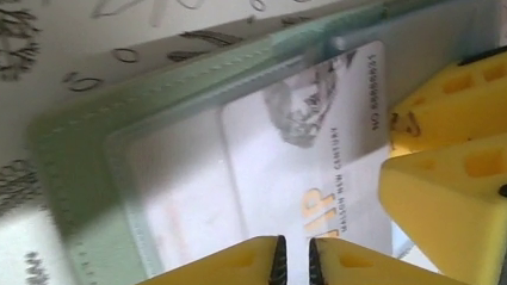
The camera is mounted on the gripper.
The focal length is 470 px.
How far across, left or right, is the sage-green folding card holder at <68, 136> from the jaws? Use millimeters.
Left 48mm

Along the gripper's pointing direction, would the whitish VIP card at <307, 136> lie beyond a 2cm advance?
Yes

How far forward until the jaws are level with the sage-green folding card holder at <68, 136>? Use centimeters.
Around 1.3cm

